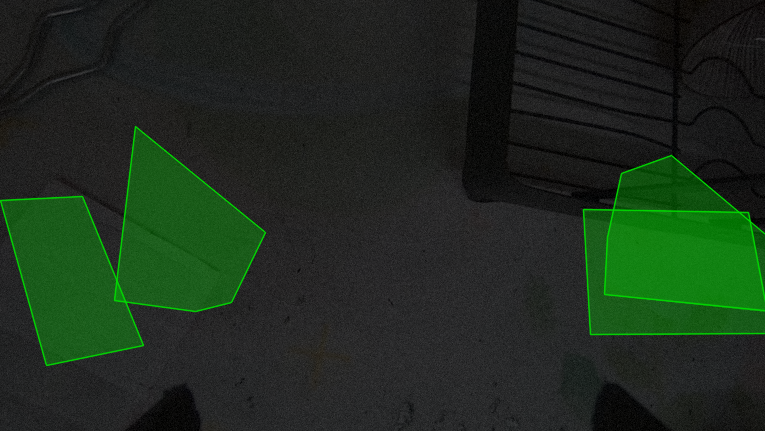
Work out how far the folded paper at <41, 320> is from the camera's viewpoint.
18.7 centimeters.
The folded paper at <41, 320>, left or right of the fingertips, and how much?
Left by 16.4 centimeters.
